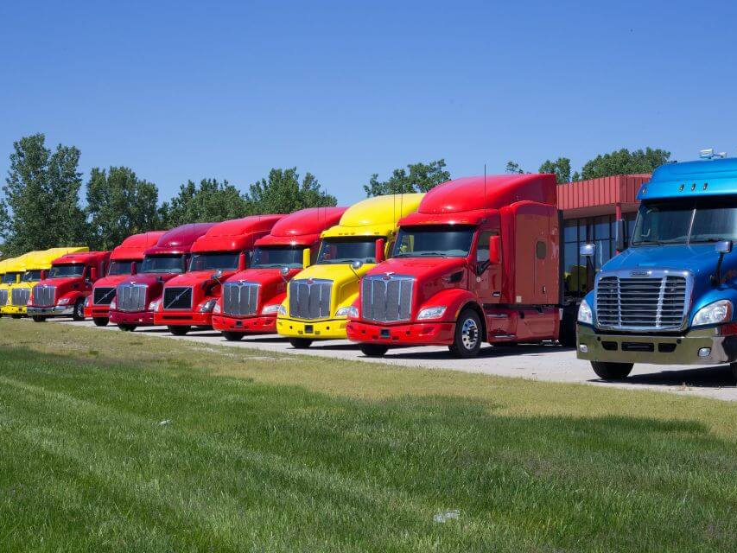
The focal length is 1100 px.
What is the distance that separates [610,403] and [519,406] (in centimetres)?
107

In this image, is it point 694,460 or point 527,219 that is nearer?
point 694,460

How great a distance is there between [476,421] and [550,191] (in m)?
13.7

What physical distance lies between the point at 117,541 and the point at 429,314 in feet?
49.8

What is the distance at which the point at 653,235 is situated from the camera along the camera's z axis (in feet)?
52.9

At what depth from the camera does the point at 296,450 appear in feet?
27.1

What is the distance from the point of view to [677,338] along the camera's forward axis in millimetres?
14525

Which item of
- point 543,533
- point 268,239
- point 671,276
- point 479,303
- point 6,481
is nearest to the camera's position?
point 543,533

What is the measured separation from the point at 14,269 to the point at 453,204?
38235mm

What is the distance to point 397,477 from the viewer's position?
7128mm

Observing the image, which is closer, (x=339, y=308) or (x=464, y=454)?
(x=464, y=454)

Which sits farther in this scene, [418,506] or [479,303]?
[479,303]

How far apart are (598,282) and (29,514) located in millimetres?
10952

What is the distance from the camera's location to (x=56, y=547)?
17.5ft

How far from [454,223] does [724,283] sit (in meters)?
7.40

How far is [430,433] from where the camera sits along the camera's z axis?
9045 mm

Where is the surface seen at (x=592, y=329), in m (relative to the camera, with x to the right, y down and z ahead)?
(3.19, 0.76, 15.63)

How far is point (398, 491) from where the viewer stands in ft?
22.0

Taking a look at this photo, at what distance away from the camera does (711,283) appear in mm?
14570

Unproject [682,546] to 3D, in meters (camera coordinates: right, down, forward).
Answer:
(1.54, 1.33, 5.38)

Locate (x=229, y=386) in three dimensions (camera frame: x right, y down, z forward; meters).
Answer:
(-1.68, 1.33, 13.25)

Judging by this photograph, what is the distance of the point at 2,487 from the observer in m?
6.82

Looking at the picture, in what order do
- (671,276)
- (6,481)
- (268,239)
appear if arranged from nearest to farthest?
(6,481) < (671,276) < (268,239)
